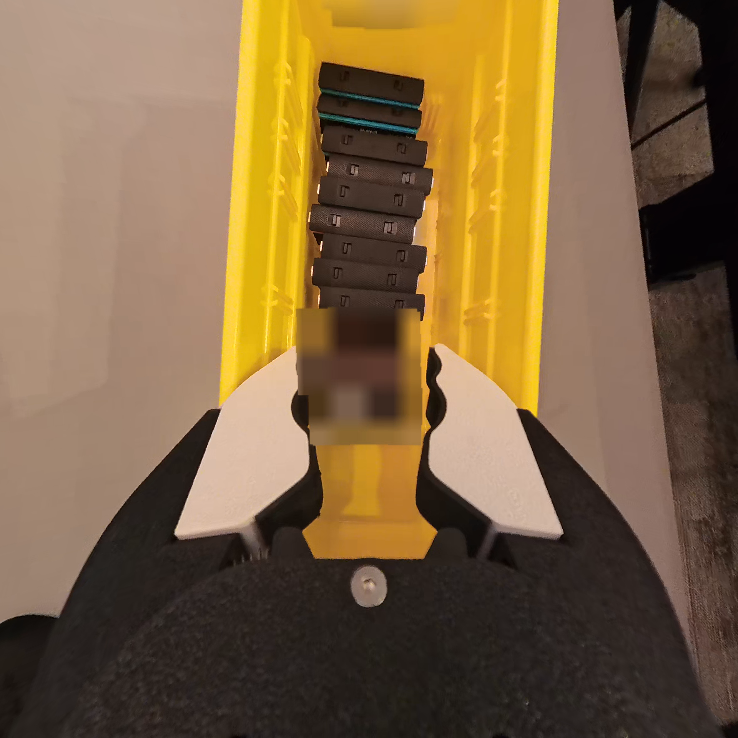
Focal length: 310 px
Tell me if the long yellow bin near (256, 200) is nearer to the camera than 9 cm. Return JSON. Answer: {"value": false}
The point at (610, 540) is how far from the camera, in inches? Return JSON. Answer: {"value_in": 2.3}
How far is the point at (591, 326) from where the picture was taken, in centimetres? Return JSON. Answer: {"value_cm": 21.2}
